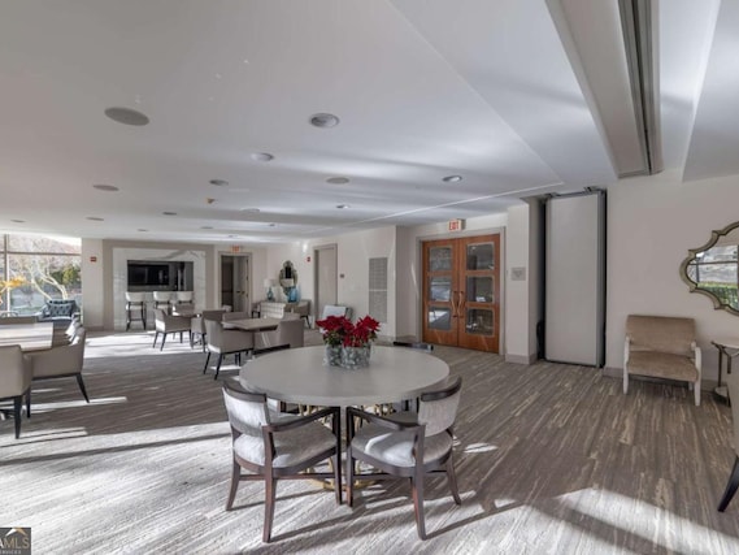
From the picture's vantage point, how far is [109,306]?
980 cm

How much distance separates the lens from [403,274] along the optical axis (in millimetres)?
7857

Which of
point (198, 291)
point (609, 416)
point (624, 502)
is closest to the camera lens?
point (624, 502)

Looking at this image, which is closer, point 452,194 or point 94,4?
point 94,4

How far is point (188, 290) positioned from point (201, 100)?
966 centimetres

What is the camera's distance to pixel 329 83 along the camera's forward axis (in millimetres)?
2187

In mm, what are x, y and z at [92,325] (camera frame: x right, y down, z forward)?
(-7396, 1280, 9685)

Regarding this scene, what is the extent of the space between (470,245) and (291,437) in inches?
218

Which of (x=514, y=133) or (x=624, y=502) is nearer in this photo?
(x=624, y=502)

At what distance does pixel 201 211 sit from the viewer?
5998 millimetres

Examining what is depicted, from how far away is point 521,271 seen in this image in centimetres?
576

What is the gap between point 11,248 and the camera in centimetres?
921

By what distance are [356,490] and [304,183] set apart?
332 cm

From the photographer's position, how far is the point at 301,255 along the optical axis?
10.7m

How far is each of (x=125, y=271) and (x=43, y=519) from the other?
9.54 m

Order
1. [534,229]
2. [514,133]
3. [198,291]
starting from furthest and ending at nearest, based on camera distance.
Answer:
[198,291], [534,229], [514,133]

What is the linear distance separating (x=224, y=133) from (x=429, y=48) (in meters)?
1.77

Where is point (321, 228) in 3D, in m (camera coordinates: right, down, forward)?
(-1.08, -1.11, 8.20)

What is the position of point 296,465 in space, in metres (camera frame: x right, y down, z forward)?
(-0.38, 0.99, 1.92)

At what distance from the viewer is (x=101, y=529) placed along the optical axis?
6.42ft

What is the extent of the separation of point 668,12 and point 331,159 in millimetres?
2514

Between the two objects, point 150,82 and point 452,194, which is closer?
point 150,82

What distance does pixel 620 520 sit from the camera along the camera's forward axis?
2.08 m
